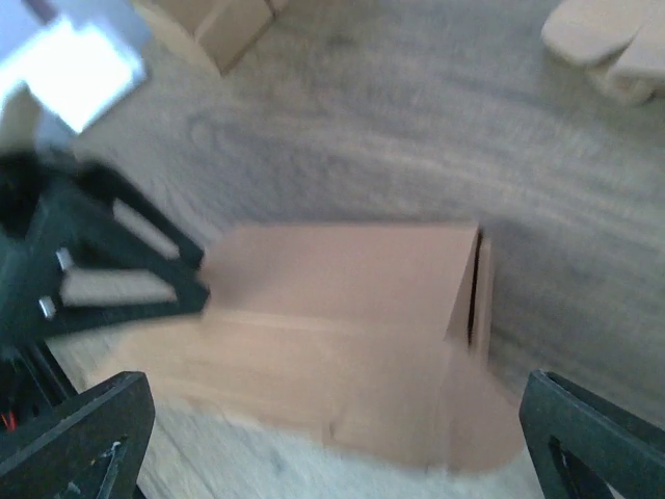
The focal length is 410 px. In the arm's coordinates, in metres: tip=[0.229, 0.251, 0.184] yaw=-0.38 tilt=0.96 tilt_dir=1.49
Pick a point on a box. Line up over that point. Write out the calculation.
Box: pixel (343, 335)
Going straight down, the gripper lands at: (395, 413)
Error right in the picture: about -0.025 m
Error up in the picture: about 0.033 m
Picture right, in the arm's axes = (cos(yaw), sin(yaw)) = (cos(-0.38), sin(-0.38)) = (0.929, -0.371)
Picture up, in the arm's axes = (-sin(yaw), cos(yaw)) = (0.371, 0.929)
Move = error right * picture right + error up * picture up = -0.025 * (0.929, -0.371) + 0.033 * (0.371, 0.929) = (-0.011, 0.040) m
Target = tip + move = (0.229, 0.251) + (-0.011, 0.040) = (0.218, 0.291) m
Distance to move = sqrt((-0.011)^2 + 0.040^2) = 0.041 m
Lined up already (within 0.02 m)? 0.041 >= 0.02, so no
